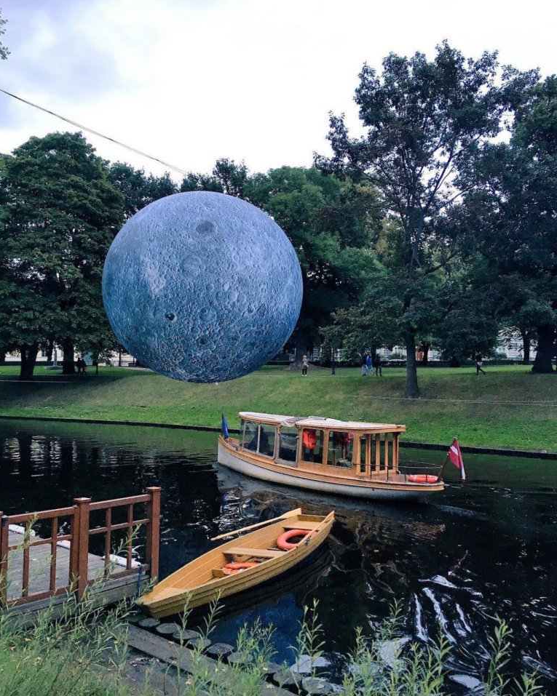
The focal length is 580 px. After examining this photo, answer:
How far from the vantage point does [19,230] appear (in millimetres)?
43280

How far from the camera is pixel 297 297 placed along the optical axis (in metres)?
4.07

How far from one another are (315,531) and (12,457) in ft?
60.5

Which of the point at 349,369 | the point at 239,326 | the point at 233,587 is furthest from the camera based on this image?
the point at 349,369

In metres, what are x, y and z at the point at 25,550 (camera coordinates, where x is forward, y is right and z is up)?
(9.28, -4.07, -3.27)

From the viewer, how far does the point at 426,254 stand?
118ft

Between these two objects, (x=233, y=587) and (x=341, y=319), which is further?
(x=341, y=319)

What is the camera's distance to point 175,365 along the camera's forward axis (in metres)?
3.83

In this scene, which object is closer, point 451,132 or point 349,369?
point 451,132

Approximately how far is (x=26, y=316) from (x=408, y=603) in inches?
1458

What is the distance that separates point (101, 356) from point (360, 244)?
23.5m

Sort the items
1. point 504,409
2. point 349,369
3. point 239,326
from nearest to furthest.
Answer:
1. point 239,326
2. point 504,409
3. point 349,369

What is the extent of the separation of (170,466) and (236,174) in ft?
120

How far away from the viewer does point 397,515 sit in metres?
19.2

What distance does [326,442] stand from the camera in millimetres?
22418

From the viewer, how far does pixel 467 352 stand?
32600 millimetres

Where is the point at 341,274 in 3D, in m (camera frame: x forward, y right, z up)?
(51.89, 5.63, 6.61)

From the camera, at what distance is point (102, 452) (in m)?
28.6

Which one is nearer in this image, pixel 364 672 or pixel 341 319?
pixel 364 672

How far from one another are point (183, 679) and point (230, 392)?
32.6 meters

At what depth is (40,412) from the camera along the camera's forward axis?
41.4 m

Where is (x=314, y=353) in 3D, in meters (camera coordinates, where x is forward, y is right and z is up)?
(68.06, 4.21, -0.69)

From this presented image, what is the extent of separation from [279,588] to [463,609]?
4025 mm
